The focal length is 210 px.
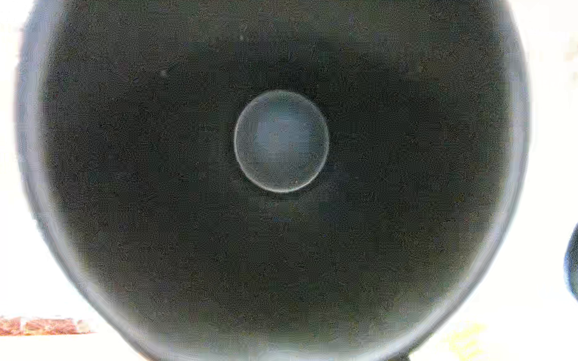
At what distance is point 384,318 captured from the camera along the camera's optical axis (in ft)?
0.181

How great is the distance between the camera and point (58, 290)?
0.157 metres

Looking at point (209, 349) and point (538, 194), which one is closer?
point (209, 349)

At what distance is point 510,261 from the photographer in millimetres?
172

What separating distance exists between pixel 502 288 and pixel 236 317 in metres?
0.234

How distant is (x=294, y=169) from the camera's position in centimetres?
13.9

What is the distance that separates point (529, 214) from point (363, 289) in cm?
19.3

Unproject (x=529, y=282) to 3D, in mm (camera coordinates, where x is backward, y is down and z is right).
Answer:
(-178, 80, 202)

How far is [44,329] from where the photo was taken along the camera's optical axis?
162 mm

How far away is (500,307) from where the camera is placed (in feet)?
0.597

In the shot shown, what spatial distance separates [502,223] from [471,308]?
200 mm

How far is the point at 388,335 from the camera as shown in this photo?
4.7 centimetres

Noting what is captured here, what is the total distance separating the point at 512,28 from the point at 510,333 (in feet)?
0.824

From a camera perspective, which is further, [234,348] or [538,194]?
[538,194]

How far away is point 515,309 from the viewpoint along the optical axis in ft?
0.603

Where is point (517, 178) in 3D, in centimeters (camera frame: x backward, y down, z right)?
(-4.4, 0.0, 4.7)

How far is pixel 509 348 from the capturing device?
0.593 ft

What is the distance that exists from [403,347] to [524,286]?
0.738 feet

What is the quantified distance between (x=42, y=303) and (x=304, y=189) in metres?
0.214

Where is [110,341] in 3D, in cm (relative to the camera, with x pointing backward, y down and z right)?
(-16.5, 11.7, -14.0)
